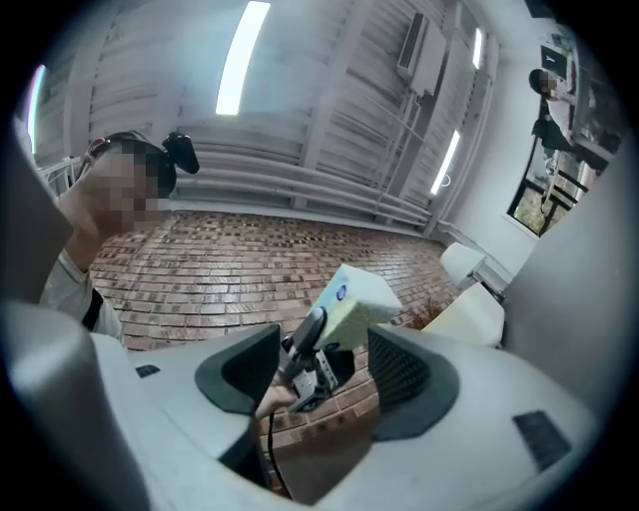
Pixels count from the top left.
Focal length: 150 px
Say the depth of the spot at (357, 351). Estimated at 551 mm.
